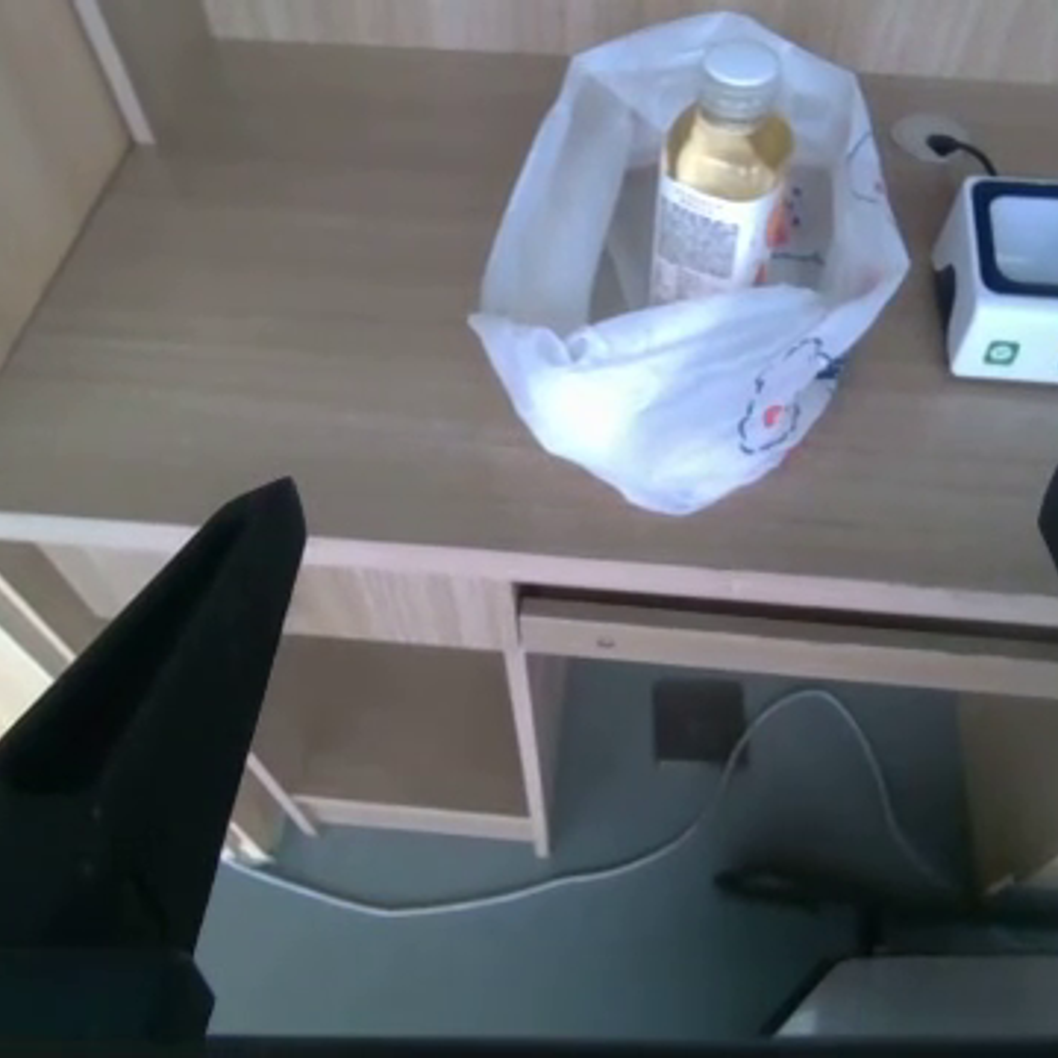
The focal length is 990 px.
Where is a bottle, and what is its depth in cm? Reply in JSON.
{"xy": [718, 230], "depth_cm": 51.3}
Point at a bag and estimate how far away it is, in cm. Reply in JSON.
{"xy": [668, 395], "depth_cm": 47.1}
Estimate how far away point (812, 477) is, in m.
0.554
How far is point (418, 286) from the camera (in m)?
0.637
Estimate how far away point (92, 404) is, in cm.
57.6
